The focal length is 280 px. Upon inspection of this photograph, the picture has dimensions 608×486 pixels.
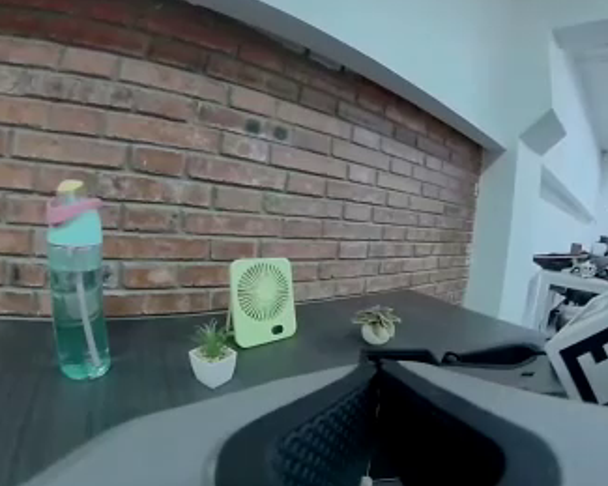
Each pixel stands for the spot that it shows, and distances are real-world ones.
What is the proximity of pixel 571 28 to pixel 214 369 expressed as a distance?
1.94 meters

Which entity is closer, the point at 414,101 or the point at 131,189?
the point at 131,189

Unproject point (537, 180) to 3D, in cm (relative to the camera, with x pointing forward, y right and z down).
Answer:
(117.3, 125.9, -34.1)

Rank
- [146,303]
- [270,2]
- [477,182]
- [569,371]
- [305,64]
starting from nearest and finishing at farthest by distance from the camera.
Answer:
[569,371] < [270,2] < [146,303] < [305,64] < [477,182]

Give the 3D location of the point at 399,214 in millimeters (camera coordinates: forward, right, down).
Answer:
(951, 332, -102)

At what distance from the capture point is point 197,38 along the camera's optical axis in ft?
1.82

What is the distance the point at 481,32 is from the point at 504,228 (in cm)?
91.9

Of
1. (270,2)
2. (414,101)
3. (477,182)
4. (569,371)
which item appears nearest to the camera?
(569,371)

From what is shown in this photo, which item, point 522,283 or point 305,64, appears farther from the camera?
point 522,283

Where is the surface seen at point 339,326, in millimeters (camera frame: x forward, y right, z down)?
(658, 79, 198)

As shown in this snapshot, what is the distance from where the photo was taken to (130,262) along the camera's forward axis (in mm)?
584

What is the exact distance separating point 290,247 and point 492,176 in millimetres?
1069

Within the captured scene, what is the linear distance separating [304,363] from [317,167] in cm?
50.1

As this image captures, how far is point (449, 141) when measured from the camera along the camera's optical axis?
3.416ft

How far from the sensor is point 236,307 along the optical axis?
53.5 centimetres

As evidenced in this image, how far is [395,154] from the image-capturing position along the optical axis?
0.90 metres

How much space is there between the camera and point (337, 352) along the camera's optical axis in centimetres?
53.6

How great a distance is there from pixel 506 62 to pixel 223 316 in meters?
1.59

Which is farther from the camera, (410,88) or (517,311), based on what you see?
(517,311)

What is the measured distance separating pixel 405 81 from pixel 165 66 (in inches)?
24.31

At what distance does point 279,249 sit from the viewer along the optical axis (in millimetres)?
749

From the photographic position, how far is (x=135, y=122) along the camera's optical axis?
54.1 centimetres

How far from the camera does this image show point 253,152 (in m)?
0.67
